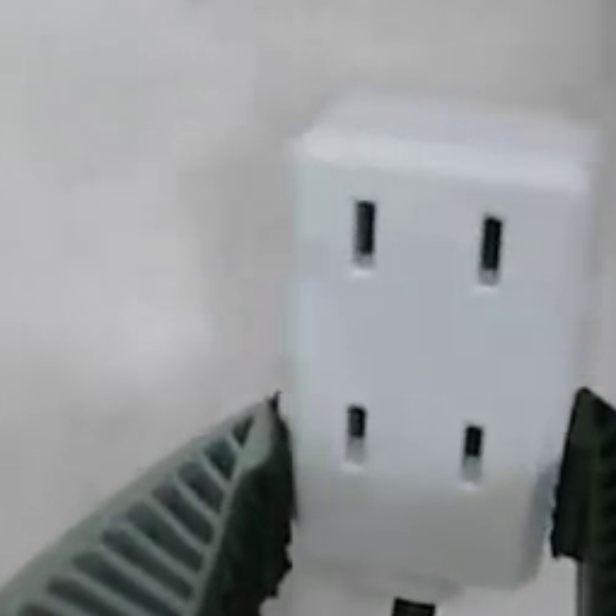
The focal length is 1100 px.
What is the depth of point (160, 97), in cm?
10.8
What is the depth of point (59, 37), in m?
0.106
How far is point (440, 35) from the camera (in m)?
0.105
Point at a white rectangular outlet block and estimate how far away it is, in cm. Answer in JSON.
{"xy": [445, 286], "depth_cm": 10.5}
